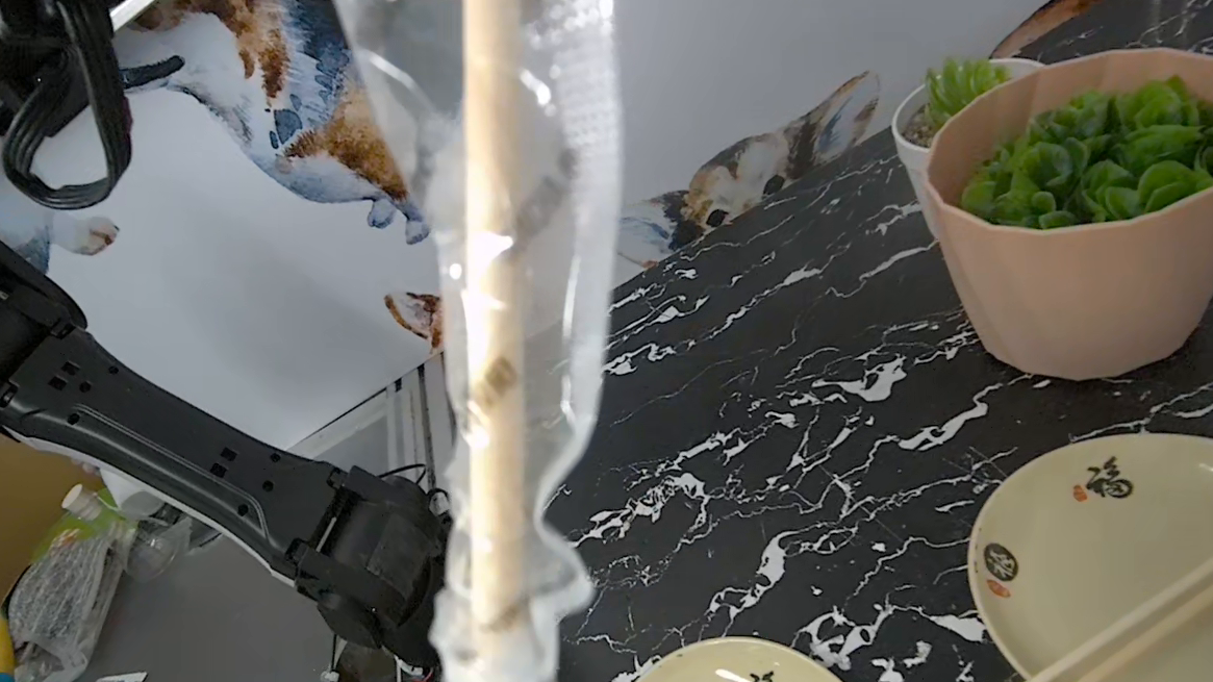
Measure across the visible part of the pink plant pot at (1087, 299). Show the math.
True span ~ 15.8 cm
Edge pixels: (1080, 58), (1150, 363)
Apparent span = sqrt((1150 - 1080)**2 + (363 - 58)**2) = 313 px
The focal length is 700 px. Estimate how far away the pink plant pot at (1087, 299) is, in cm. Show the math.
Depth = focal length * true span / apparent span = 700 * 15.8 / 313 = 35.3 cm
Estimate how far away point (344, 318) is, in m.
0.710
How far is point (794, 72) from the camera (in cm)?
62.8
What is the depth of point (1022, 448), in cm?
38.9
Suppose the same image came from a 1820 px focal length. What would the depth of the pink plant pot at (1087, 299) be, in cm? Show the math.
Depth = focal length * true span / apparent span = 1820 * 15.8 / 313 = 91.9 cm
